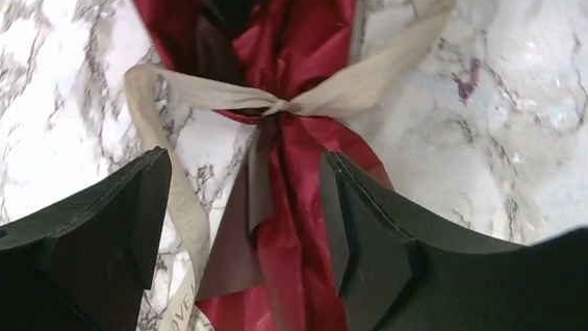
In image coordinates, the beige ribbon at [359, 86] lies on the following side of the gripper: right.
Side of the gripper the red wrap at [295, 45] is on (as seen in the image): right
